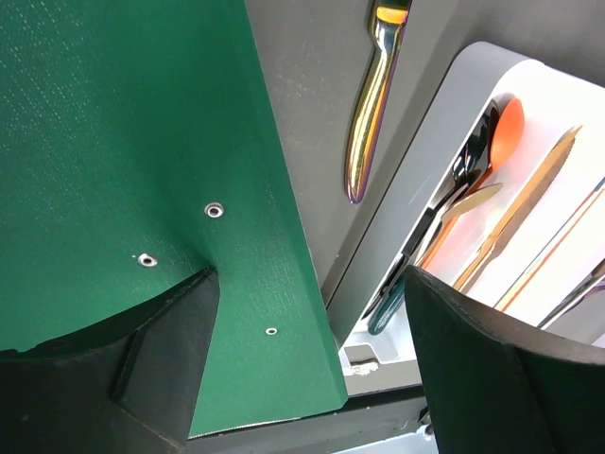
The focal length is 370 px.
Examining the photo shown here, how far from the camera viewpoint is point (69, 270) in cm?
13.2

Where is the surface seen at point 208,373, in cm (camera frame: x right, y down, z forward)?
(-5.3, 7.8, 19.7)

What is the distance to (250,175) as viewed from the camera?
12.5cm

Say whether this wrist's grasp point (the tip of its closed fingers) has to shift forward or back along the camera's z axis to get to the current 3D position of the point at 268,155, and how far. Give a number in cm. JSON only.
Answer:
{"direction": "back", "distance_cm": 2.7}

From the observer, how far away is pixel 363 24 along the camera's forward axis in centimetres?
18.1

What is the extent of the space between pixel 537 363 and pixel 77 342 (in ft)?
0.282

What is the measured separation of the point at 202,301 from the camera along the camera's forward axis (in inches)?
5.05

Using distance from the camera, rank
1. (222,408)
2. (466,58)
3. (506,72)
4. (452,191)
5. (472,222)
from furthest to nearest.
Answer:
(472,222) > (452,191) > (222,408) > (466,58) > (506,72)

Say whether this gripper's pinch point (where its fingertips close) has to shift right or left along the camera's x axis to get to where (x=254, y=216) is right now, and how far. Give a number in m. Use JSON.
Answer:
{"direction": "left", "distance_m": 0.020}

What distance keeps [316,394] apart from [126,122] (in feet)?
0.670

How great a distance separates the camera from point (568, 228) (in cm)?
36.2

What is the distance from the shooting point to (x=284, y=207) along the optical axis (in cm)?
13.8

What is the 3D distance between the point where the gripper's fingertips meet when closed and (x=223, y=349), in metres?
0.071

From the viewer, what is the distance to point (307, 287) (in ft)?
0.558

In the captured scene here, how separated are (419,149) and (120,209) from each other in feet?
0.582

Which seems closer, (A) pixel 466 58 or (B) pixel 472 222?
(A) pixel 466 58

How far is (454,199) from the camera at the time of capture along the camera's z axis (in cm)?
25.6

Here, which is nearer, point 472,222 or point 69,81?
point 69,81

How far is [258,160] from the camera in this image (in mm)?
122

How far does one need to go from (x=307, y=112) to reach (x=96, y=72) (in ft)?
0.400

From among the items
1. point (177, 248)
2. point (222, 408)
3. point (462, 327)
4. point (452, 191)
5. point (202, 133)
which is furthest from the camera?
point (452, 191)

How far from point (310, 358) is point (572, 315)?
1.727ft

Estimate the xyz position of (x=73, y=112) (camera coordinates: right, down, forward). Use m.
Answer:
(-0.063, -0.031, 0.098)

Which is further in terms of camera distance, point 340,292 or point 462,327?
point 340,292

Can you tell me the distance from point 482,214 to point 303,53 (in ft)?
0.582

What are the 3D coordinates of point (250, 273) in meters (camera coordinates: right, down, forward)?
(-0.024, 0.019, 0.154)

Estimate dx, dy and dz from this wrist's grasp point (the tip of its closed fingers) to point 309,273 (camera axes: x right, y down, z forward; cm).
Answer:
(0.0, 0.2, 1.7)
